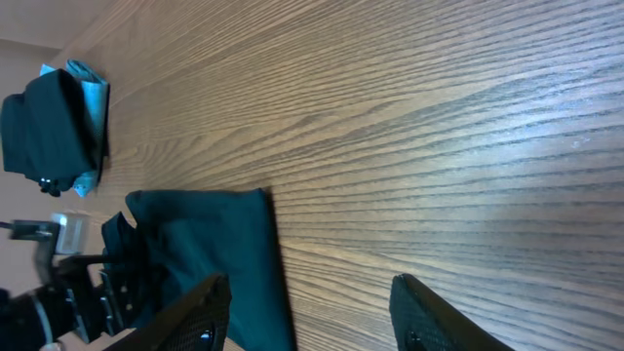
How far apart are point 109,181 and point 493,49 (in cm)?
65.0

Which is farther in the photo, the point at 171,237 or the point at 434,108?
the point at 171,237

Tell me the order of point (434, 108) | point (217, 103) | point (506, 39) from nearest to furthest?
point (506, 39), point (434, 108), point (217, 103)

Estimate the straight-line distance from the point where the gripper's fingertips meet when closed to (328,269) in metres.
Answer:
0.204

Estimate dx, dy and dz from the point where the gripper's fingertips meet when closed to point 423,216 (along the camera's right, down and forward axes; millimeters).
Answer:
(84, -3, 138)

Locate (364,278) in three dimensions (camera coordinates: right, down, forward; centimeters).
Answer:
(4.6, 8.8, 26.8)

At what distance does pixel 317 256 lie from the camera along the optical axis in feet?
0.976

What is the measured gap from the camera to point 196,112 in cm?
40.5

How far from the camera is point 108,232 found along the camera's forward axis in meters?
0.422

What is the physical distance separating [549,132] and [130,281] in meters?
0.404

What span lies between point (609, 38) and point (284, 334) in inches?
12.98

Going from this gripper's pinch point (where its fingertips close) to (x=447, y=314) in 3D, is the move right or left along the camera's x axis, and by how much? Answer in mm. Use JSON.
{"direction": "right", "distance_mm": 29}

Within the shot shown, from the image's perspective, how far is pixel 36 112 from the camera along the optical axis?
1.830 feet

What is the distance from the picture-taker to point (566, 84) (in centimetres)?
17.7

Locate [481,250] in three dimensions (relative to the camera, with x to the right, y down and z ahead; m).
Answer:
(0.115, 0.051, 0.210)

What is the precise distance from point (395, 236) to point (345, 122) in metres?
0.102

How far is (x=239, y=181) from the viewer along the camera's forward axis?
361 millimetres

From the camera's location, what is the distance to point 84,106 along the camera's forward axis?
553mm

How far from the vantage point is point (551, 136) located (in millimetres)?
183

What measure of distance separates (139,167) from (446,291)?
19.12 inches

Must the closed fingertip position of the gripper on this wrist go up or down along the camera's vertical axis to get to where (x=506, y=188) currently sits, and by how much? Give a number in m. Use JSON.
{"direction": "up", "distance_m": 0.026}

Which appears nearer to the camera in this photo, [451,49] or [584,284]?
[584,284]

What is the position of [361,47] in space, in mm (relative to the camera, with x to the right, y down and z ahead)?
(42, -102, 255)

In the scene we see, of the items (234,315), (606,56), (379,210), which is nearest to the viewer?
(606,56)

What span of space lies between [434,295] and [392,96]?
191 millimetres

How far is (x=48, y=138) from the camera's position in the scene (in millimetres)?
559

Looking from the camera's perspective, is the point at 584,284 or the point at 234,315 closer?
the point at 584,284
